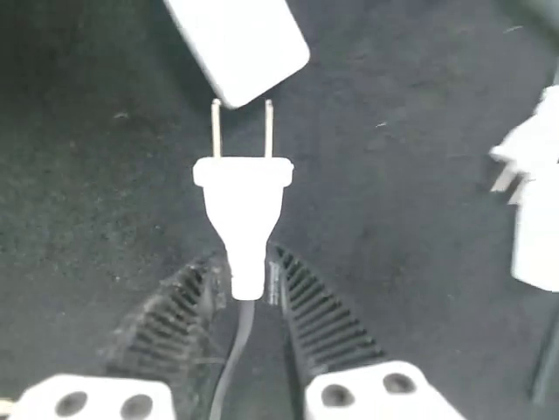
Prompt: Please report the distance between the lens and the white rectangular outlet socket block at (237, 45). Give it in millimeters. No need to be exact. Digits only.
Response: 126

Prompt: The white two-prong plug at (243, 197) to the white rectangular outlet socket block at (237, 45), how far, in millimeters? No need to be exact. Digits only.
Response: 51

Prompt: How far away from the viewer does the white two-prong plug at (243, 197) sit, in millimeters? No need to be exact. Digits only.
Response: 112

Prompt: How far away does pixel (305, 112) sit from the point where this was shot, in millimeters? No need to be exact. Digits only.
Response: 155

